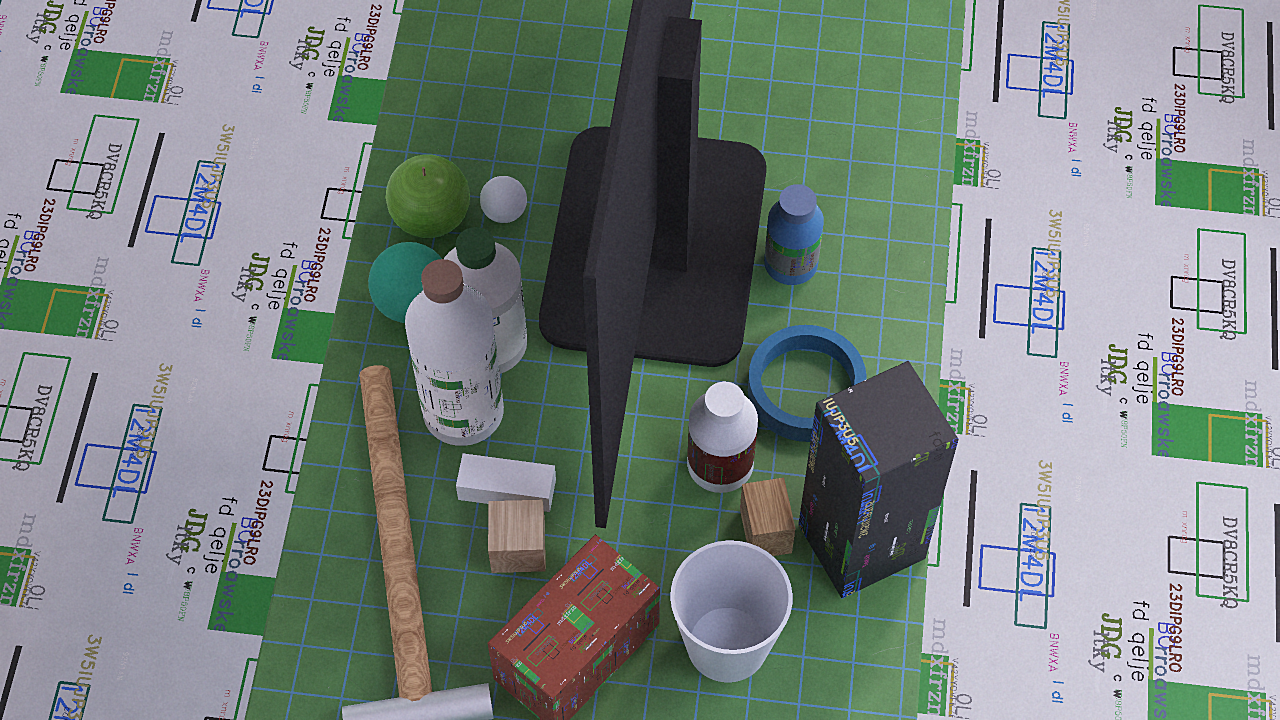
Less than 12ft from the camera: is that where the block at column 504, row 480 is?
[1] Yes
[2] No
-> 1
Using depth, how far is the bottle at column 454, row 357 from pixel column 918, row 192?
[1] 0.7ft
[2] 1.0ft
[3] 1.5ft
-> 3
Please compute the straight-line distance between the block at column 504, row 480 and pixel column 931, row 558.
[1] 3.4ft
[2] 12.0ft
[3] 6.4ft
-> 1
Compute the depth of pixel column 918, row 192 in camera coordinates.
[1] 6.1ft
[2] 20.8ft
[3] 11.3ft
[4] 3.3ft
-> 1
How much extra distance from the camera does pixel column 1032, row 262 have compared with the bottle at column 454, row 357?
[1] 4.0ft
[2] 2.0ft
-> 1
Compare the depth of the box at column 875, row 478 and pixel column 408, row 253. Which is farther?
[1] the box at column 875, row 478
[2] pixel column 408, row 253
-> 2
